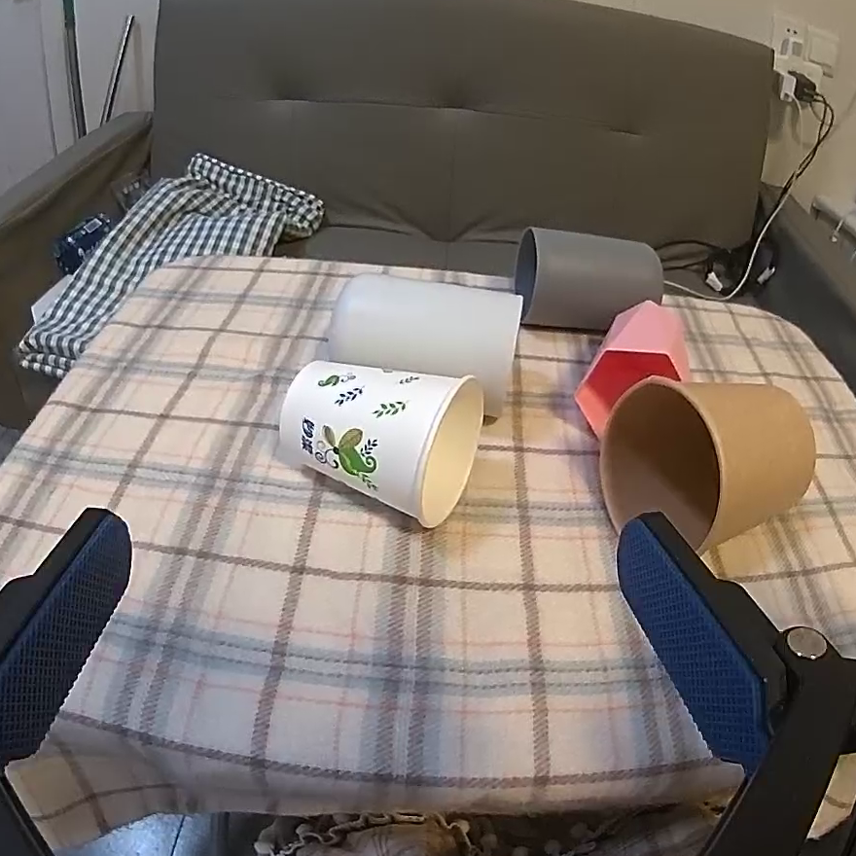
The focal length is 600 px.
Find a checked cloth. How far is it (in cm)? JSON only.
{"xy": [191, 234], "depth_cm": 85.8}
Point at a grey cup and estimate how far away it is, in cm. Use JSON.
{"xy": [588, 287], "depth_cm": 39.1}
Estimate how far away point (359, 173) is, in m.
1.01
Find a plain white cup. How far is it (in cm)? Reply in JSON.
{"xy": [422, 335], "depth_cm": 31.1}
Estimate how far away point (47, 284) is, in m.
0.84
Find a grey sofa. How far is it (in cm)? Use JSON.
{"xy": [444, 136], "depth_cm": 96.4}
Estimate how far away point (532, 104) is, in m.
0.92
